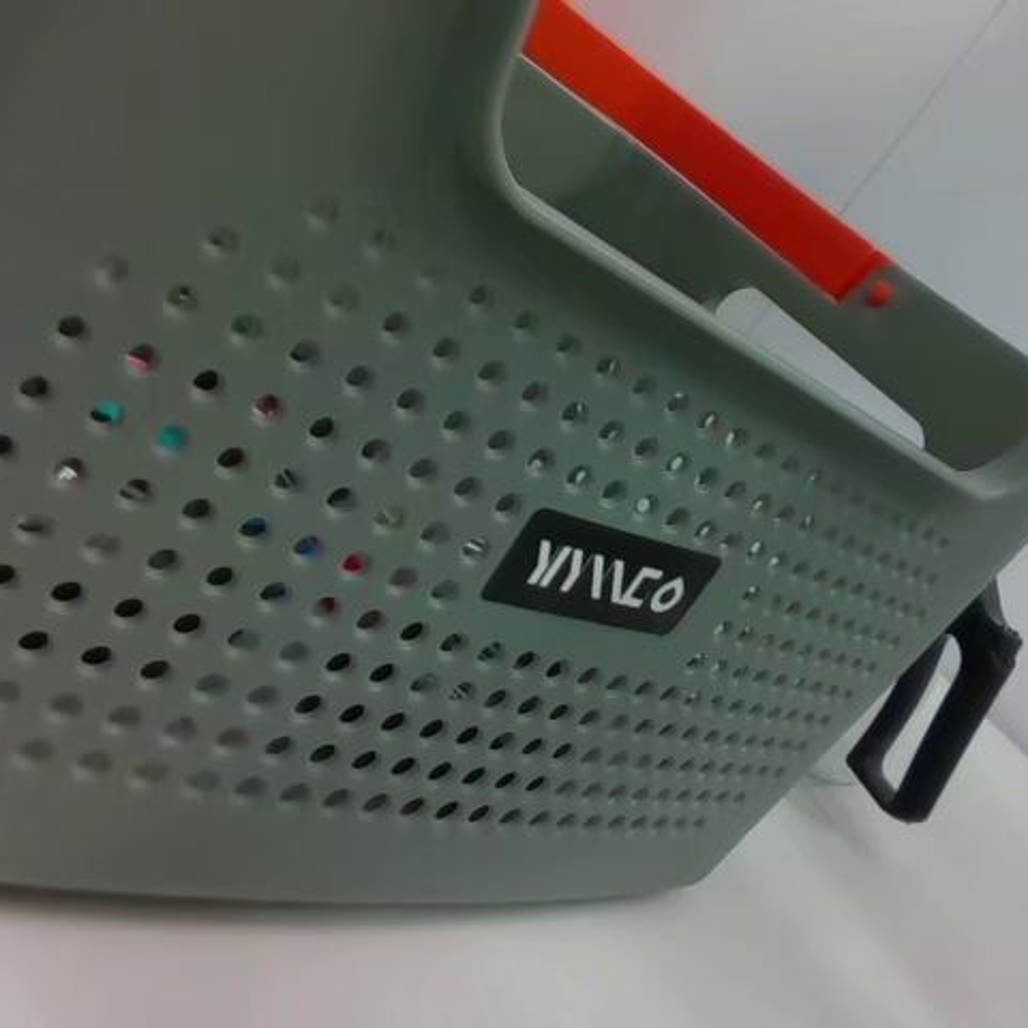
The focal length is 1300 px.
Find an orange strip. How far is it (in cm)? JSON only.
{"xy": [572, 52], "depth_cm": 47.2}
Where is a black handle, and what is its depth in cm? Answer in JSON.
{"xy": [981, 632], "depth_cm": 52.5}
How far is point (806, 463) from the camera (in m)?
0.27
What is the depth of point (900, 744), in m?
0.64
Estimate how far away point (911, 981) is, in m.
0.46
